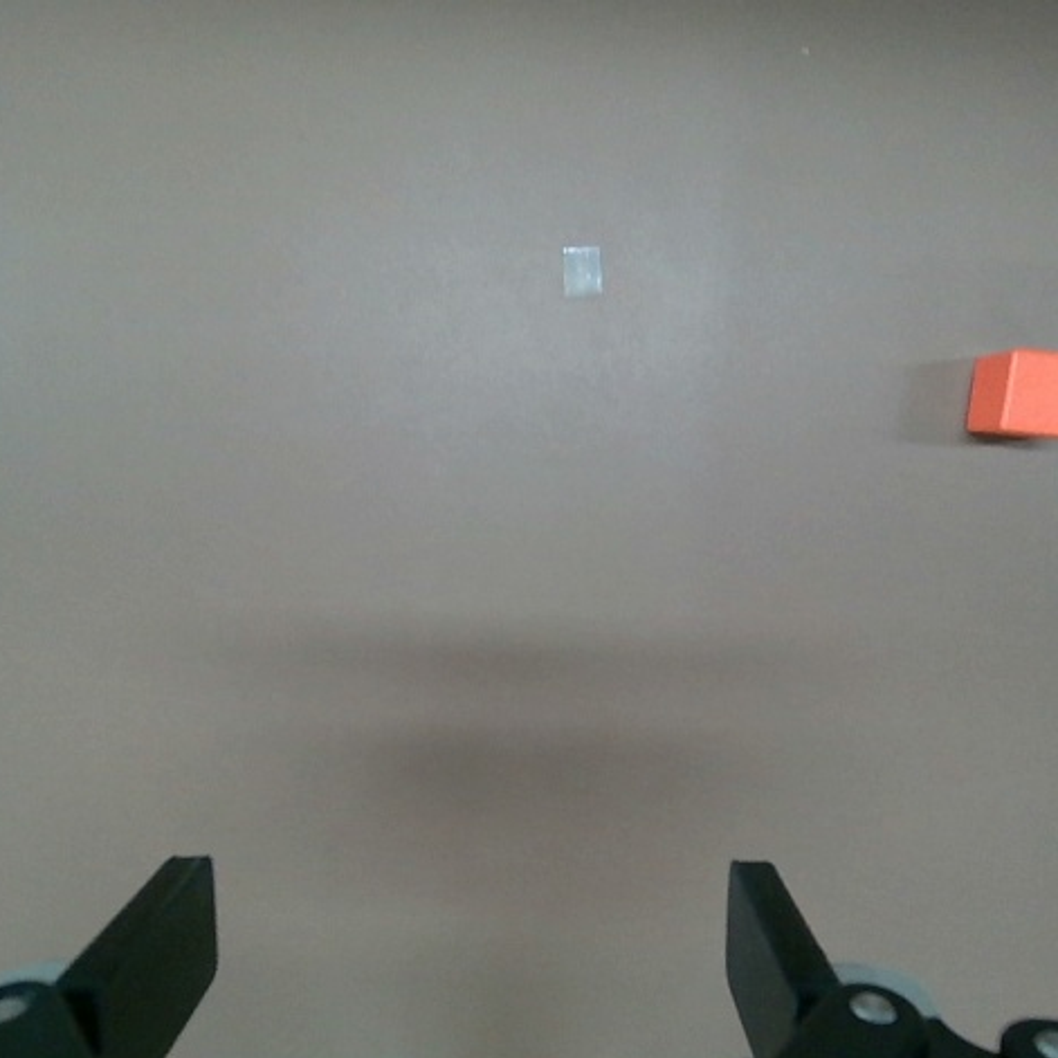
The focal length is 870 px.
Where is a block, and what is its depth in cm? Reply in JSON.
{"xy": [1029, 391], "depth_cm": 52.6}
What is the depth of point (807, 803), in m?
0.608
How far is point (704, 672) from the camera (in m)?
0.598
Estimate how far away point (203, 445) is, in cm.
58.7
